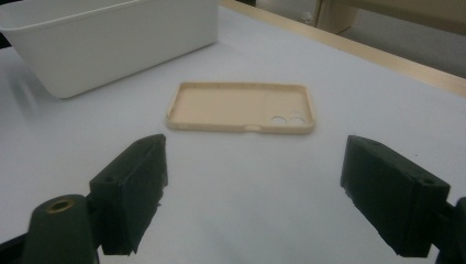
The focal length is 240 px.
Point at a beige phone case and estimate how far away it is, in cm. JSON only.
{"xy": [230, 108], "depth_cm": 29.1}
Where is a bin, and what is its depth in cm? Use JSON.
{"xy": [110, 37], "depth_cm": 29.4}
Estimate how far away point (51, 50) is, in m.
0.26
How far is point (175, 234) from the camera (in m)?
0.19
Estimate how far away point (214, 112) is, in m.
0.28
